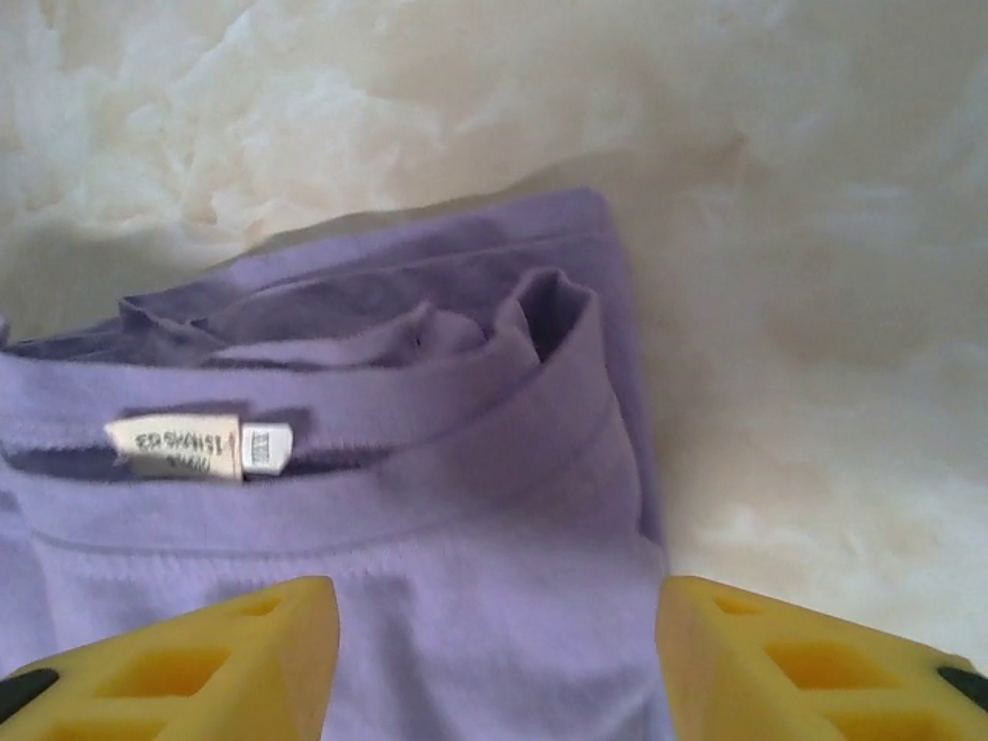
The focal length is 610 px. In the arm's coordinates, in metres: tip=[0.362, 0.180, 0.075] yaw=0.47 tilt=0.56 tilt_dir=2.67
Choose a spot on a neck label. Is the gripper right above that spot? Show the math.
Neck label: at (199, 450)
Going straight down, the gripper lands at: (552, 550)
Offset right in the image ≈ -0.079 m
Offset up in the image ≈ 0.019 m
Image right, in the arm's axes = (cos(yaw), sin(yaw)) = (cos(0.47), sin(0.47)) = (0.892, 0.453)
Image up, in the arm's axes = (-sin(yaw), cos(yaw)) = (-0.453, 0.892)
Move = offset right * image right + offset up * image up = -0.079 * (0.892, 0.453) + 0.019 * (-0.453, 0.892) = (-0.079, -0.019) m
Goal = tip + move = (0.362, 0.180) + (-0.079, -0.019) = (0.283, 0.161) m
Distance to move = sqrt((-0.079)^2 + (-0.019)^2) = 0.081 m
Lined up (within 0.02 m)? 0.081 >= 0.02, so no
